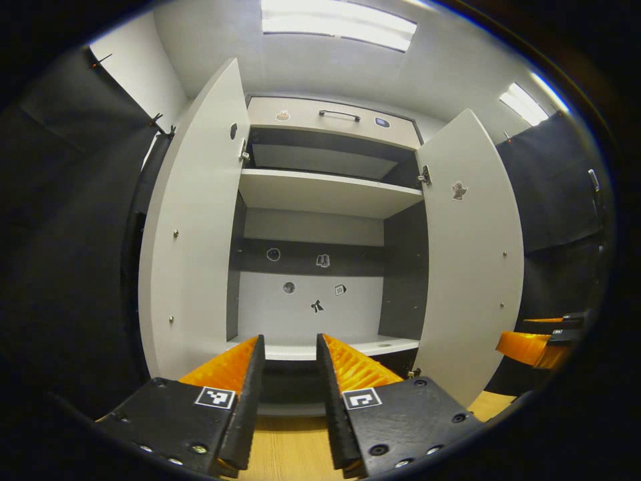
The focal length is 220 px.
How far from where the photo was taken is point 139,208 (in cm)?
65.7

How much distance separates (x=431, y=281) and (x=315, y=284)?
38.4cm

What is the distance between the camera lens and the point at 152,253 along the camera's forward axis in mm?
138

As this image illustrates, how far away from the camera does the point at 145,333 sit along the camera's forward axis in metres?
0.12

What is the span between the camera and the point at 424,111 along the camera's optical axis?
1560 mm

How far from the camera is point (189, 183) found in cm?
19.9

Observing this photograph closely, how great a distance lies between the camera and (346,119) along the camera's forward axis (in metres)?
0.49

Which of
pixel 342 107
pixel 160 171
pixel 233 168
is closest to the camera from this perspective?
pixel 160 171

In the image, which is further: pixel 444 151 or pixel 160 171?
pixel 444 151

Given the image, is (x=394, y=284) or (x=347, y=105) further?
(x=394, y=284)

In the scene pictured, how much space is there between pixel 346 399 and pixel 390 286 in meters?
0.69

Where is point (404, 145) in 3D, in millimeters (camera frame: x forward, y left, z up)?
(511, -243, 299)

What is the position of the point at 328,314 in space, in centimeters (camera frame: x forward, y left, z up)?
(70.7, -3.1, -29.2)

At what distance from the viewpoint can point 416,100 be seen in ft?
4.67

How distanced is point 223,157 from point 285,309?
0.57m

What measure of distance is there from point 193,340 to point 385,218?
719 millimetres

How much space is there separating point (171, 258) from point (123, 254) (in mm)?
778

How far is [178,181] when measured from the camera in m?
0.17

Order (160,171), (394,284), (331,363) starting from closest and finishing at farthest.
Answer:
1. (331,363)
2. (160,171)
3. (394,284)

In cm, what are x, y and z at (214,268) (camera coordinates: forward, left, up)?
(30.8, 16.9, -5.0)

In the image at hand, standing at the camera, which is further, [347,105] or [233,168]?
[347,105]

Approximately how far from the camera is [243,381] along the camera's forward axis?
0.08 metres

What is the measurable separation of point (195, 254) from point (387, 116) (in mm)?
648
